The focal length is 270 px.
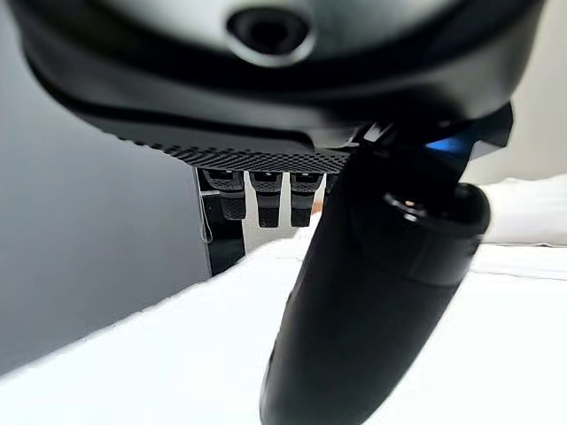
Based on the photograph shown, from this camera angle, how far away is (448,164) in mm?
63

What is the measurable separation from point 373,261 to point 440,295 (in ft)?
0.07

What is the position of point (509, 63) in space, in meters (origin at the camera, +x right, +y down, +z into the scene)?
(0.037, -0.028, 0.046)

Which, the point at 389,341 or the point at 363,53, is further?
the point at 389,341

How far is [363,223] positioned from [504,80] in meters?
0.04

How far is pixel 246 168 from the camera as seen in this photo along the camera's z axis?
104 mm

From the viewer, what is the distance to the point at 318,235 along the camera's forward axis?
7.2cm

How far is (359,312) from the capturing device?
2.71 inches

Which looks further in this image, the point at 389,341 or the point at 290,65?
the point at 389,341

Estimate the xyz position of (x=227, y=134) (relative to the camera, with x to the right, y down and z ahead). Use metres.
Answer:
(-0.017, -0.021, 0.064)

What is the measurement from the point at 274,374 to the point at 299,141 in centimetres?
8.5

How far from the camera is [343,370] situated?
0.08 meters

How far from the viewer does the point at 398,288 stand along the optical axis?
62mm

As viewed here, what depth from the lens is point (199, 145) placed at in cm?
7.2

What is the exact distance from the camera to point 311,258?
0.248 feet

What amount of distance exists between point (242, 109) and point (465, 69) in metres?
0.04

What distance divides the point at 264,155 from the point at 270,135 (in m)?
0.02

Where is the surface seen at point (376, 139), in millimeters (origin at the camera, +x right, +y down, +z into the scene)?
(18, -19, 62)

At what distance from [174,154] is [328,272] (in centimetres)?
5.8

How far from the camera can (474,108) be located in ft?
0.17

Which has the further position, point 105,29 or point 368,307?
point 368,307
